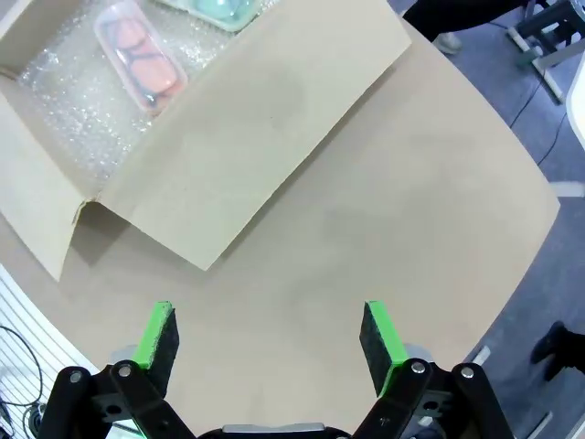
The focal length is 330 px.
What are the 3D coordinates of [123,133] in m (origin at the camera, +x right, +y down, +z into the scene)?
(-0.190, -0.104, 0.328)

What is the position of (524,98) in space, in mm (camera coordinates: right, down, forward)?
(1183, -654, 1310)

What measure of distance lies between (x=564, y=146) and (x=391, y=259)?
1.765 meters

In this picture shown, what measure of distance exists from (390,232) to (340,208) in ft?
0.218

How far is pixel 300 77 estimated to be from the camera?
0.284 metres

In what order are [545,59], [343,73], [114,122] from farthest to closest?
[545,59] > [114,122] > [343,73]

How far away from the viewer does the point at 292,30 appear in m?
0.261

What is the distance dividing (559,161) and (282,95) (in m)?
1.821

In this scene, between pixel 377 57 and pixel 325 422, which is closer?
pixel 377 57

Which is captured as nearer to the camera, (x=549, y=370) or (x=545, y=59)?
(x=545, y=59)

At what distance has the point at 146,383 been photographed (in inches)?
3.34

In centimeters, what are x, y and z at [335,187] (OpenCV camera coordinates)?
(4.6, -4.3, 36.0)

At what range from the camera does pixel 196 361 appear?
36.1 centimetres

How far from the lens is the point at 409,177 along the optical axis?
1.206 ft

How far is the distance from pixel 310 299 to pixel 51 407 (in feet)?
1.032

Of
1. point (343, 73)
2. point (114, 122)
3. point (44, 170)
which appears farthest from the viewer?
point (114, 122)

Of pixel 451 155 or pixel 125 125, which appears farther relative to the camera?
pixel 451 155

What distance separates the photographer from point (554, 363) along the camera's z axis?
1443 millimetres

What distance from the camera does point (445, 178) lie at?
372mm

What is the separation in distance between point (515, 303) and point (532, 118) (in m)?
0.949

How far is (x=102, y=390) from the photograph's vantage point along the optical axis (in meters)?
0.083

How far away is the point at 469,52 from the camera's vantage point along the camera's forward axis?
4.177 feet

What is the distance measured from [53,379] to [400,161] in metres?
0.722
